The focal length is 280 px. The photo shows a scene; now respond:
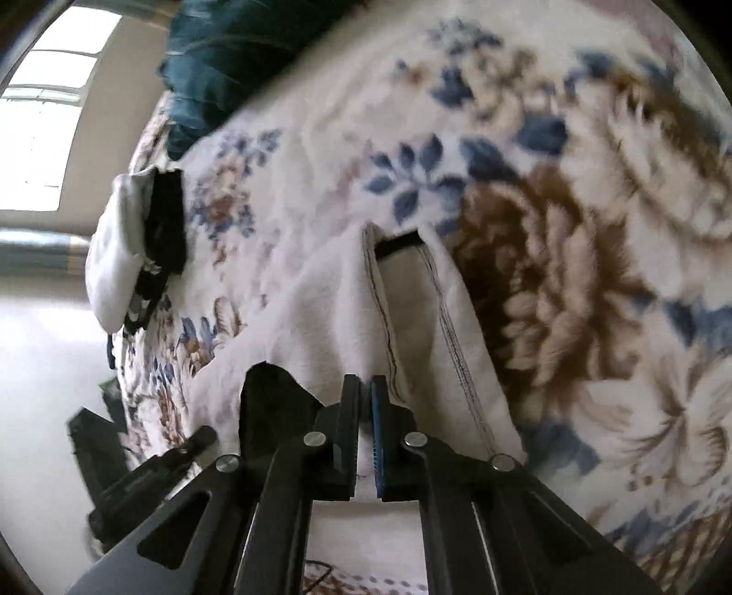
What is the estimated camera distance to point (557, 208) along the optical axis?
0.143 meters

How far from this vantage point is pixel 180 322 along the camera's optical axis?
41.7 cm

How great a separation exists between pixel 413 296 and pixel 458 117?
15.2 cm

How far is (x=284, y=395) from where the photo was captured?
16.9cm

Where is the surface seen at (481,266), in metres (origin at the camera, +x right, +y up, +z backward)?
(0.077, 0.027, -0.172)

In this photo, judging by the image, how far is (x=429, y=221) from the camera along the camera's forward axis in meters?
0.193

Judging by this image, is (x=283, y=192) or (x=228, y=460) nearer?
(x=228, y=460)

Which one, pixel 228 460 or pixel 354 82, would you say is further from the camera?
pixel 354 82

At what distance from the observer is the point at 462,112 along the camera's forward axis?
0.580ft

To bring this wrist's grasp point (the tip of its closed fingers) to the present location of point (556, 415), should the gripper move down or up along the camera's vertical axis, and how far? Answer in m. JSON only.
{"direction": "down", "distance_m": 0.029}

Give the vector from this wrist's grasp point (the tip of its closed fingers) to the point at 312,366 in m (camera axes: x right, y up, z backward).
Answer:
(-0.029, 0.004, -0.028)

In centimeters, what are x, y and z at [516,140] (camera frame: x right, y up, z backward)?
(11.0, 12.0, -15.6)

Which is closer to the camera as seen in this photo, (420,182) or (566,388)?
(566,388)

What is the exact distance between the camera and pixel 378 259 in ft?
0.551

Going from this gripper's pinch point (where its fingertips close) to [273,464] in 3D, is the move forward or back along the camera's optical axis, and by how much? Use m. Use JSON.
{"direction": "back", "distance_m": 0.063}

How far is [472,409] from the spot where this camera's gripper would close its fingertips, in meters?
0.058

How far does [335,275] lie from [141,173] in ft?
1.943

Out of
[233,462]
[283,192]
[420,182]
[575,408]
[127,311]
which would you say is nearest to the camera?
[233,462]

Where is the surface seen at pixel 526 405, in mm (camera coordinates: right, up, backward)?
(101, -60, -148)

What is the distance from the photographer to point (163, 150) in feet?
1.884

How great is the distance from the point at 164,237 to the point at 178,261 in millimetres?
50

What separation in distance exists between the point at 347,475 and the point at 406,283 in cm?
11.5

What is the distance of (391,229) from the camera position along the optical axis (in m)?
0.209

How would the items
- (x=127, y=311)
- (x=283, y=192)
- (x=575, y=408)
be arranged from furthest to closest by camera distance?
(x=127, y=311), (x=283, y=192), (x=575, y=408)

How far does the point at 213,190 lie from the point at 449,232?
369 millimetres

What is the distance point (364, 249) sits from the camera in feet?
0.517

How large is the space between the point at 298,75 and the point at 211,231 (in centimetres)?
25.4
